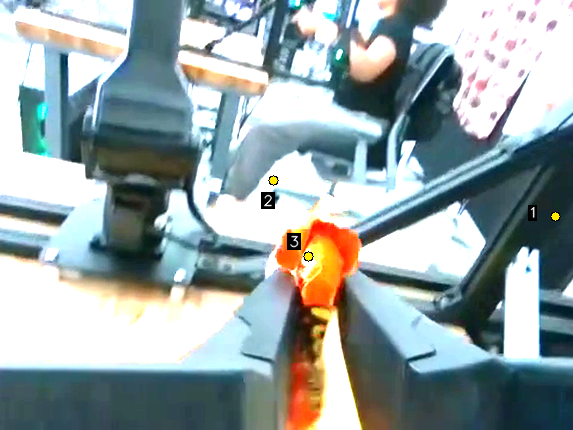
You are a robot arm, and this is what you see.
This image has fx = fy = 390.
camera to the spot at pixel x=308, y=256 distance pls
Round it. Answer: 0.09 m
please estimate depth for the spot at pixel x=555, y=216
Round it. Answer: 0.36 m
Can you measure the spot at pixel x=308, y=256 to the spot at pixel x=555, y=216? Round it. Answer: 0.36 m
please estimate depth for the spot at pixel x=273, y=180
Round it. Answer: 2.23 m
